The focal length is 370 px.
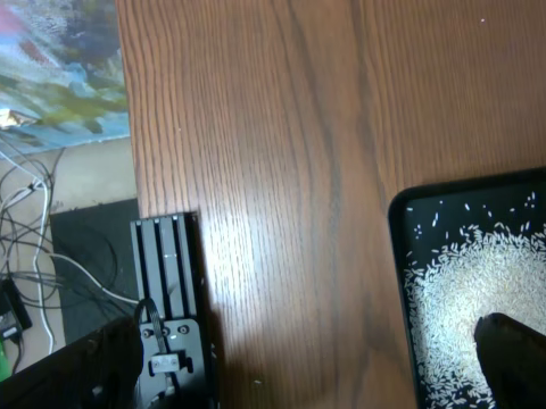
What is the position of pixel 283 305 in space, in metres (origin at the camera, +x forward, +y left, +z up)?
(0.375, -0.012, -0.102)

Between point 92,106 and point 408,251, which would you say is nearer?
point 408,251

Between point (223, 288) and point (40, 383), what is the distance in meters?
0.325

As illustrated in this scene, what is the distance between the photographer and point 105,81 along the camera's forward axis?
0.893 metres

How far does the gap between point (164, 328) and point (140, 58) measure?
28.8cm

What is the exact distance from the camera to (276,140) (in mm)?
381

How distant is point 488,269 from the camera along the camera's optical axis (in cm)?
32.9

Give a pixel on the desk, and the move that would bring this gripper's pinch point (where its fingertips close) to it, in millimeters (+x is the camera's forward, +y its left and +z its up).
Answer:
(282, 170), offset (284, -3, 68)

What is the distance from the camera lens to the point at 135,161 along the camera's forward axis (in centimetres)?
41.3

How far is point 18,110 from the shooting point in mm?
1014

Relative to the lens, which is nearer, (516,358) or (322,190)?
(516,358)

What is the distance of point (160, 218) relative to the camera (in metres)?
0.388

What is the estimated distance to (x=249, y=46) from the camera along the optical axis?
39.0cm

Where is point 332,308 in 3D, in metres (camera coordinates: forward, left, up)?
(0.365, -0.060, -0.104)

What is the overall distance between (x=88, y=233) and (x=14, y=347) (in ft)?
1.632

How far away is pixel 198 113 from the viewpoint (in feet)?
1.313

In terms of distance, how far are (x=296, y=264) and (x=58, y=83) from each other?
790 mm

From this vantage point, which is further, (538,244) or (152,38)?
(152,38)
